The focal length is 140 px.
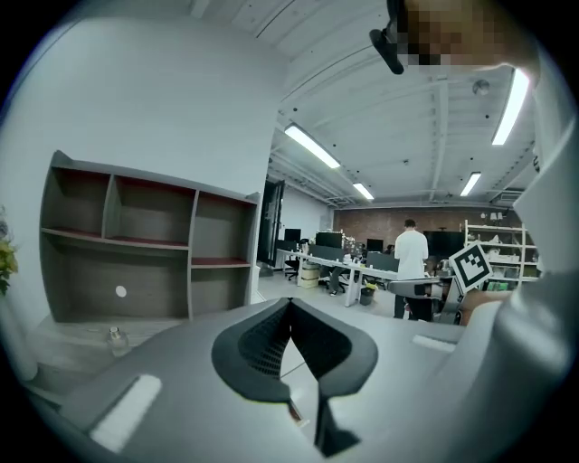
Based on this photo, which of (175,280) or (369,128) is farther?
(369,128)

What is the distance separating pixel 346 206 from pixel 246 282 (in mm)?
5147

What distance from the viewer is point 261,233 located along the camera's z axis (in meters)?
3.830

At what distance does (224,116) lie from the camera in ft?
1.806

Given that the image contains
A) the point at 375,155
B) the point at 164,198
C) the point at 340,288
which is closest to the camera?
the point at 164,198

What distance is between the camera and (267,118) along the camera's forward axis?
72.5 cm

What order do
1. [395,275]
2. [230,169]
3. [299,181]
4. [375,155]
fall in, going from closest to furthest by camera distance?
[230,169]
[395,275]
[375,155]
[299,181]

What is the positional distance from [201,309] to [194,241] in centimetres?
32.4

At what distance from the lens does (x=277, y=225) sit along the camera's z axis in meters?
3.396

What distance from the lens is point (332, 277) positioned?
2696 millimetres

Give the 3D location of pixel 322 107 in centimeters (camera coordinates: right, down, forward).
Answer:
(45.4, -163.4, 142.3)

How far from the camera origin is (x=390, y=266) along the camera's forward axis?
167.3cm

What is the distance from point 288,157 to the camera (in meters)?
2.655

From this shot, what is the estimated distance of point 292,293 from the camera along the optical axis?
2544 mm

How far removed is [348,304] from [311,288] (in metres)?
0.998

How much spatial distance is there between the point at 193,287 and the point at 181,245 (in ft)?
0.740

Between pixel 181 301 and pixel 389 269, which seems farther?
pixel 389 269

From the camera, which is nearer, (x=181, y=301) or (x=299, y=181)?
(x=181, y=301)

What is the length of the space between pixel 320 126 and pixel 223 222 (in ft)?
6.977

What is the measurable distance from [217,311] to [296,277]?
325.2 centimetres

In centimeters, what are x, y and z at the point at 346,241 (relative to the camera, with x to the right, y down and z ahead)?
(107.7, 23.4, 242.7)

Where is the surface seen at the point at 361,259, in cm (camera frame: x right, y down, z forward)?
(125.3, 52.6, 214.6)

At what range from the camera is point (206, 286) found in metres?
0.548
